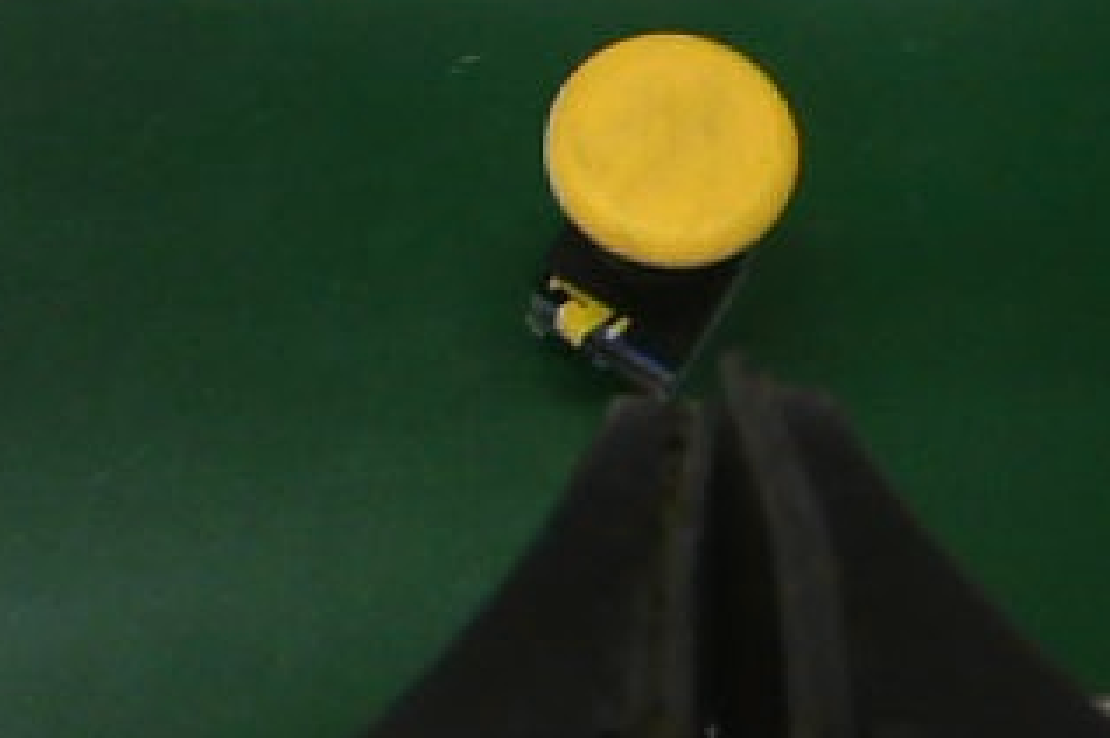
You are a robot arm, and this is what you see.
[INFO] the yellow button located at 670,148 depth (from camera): 10.6 inches
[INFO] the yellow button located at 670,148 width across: 1.6 inches
